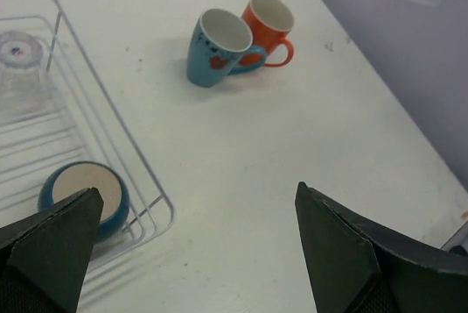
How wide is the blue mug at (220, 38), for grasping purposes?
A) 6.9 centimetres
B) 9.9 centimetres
B

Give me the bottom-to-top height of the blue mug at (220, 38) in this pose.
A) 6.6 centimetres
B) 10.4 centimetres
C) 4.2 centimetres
B

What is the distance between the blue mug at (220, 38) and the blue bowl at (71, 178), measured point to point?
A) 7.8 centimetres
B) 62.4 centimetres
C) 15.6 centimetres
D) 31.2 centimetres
D

